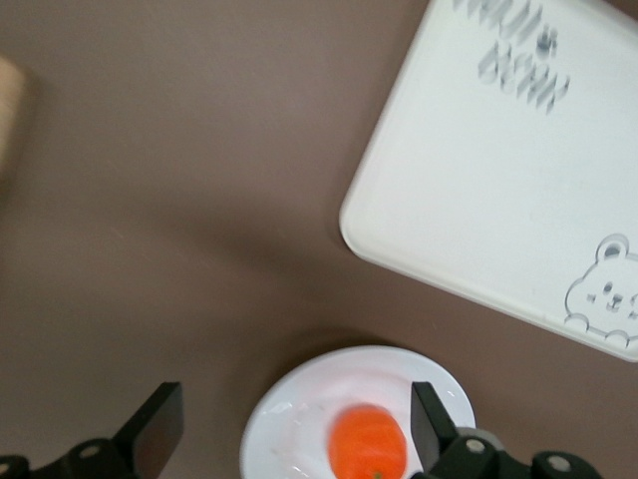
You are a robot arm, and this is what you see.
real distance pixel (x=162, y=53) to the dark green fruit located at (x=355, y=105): can't see any dark green fruit
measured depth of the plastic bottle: plastic bottle not found
orange (x, y): (x=368, y=444)
deeper object, pixel (x=128, y=30) vs pixel (x=500, y=293): pixel (x=500, y=293)
point-to-point distance pixel (x=479, y=75)–the plate located at (x=289, y=425): 36.4 centimeters
